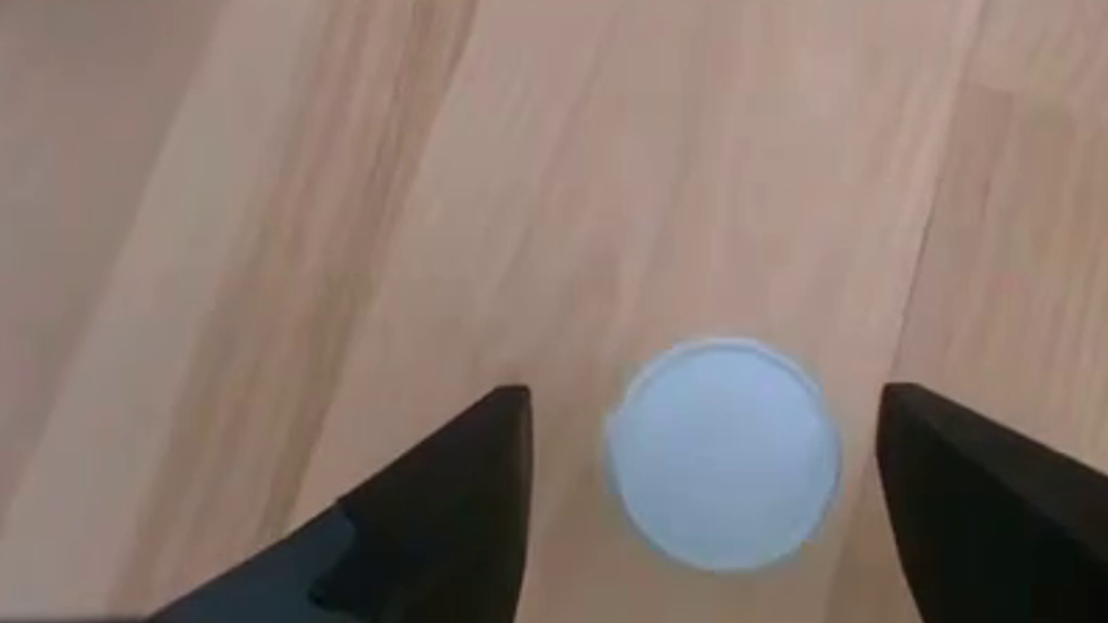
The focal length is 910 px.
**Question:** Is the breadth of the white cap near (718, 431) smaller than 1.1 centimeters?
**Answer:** Nope.

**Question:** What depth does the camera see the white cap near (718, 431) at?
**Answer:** 10.0 centimeters.

